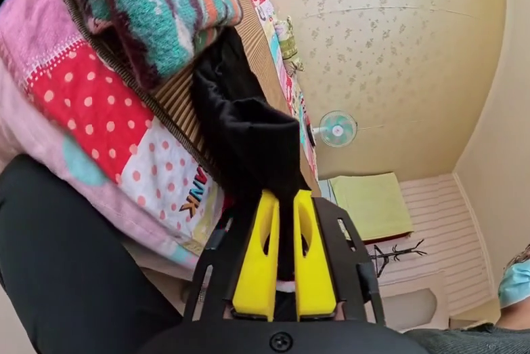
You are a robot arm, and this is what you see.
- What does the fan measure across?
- 0.5 m
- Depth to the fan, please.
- 2.2 m
